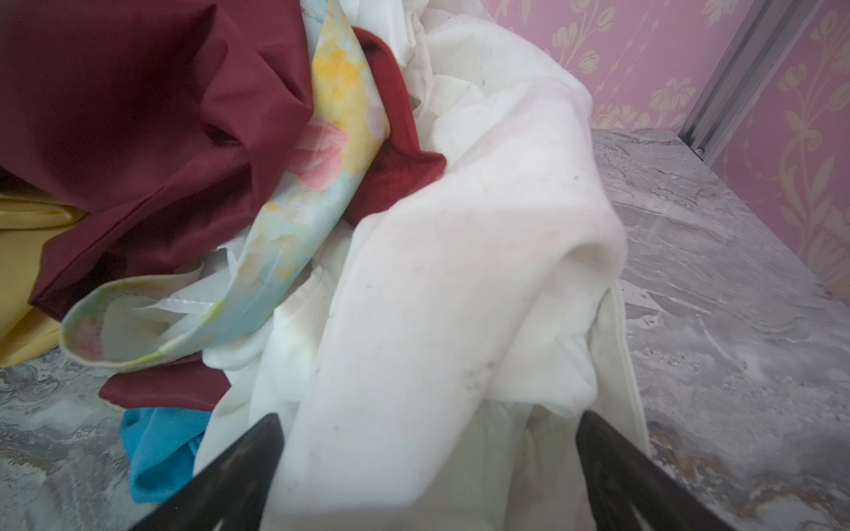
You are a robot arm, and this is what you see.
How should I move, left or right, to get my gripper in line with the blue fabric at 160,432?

left

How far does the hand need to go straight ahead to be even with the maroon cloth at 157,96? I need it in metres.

roughly 0.065 m

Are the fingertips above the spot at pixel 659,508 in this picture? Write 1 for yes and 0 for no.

1

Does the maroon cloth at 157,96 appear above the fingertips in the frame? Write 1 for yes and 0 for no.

1

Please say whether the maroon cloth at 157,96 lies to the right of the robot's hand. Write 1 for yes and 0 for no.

0

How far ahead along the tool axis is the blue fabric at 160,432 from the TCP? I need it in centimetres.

roughly 3.6 cm

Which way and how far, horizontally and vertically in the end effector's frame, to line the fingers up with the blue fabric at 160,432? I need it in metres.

left: 0.132 m, then down: 0.053 m

